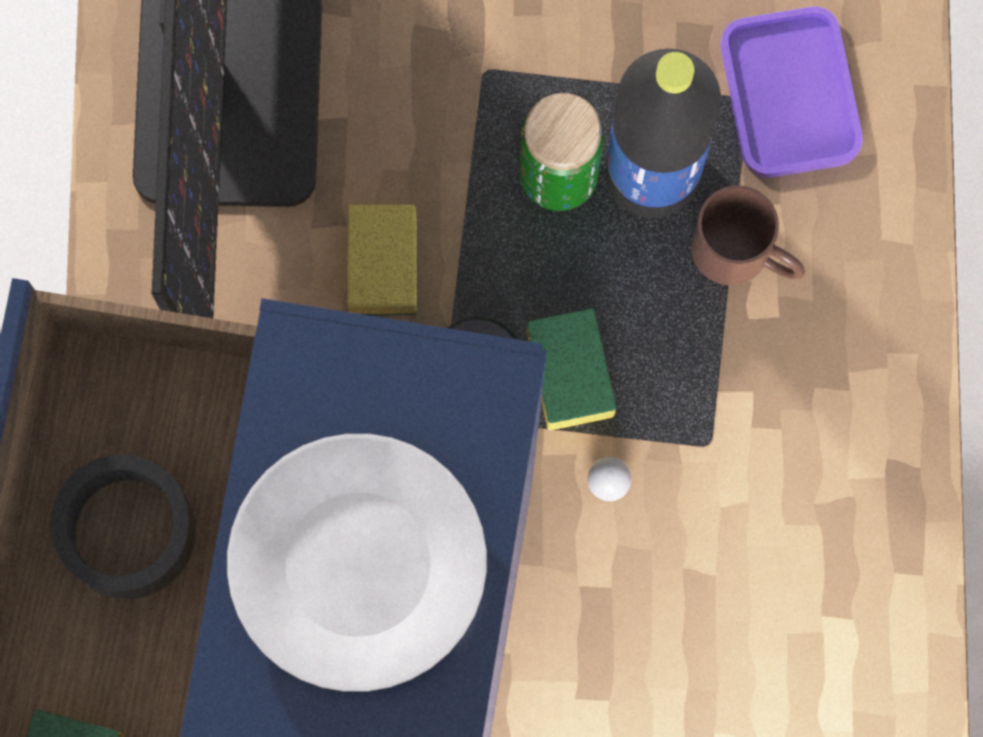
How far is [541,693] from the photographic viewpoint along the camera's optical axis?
240.9 cm

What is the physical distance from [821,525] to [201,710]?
0.81m

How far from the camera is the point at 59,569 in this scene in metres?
1.94

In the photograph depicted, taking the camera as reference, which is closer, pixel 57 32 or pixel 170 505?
pixel 170 505

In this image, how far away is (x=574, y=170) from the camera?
2370mm

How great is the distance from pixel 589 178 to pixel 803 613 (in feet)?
1.43

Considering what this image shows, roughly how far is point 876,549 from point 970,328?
2.933 ft

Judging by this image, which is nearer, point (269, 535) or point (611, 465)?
point (269, 535)

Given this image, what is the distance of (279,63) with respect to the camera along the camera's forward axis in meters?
2.51

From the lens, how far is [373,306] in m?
2.44

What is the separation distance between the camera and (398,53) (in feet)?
8.29

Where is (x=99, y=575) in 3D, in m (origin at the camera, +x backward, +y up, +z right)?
(-1.895, -0.146, -0.276)

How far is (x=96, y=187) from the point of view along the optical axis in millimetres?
2501

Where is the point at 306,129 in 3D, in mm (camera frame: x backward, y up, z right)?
(-2502, 223, -172)

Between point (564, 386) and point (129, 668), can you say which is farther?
point (564, 386)

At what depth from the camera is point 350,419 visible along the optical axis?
6.068 ft

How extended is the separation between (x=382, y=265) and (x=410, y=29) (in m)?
0.24
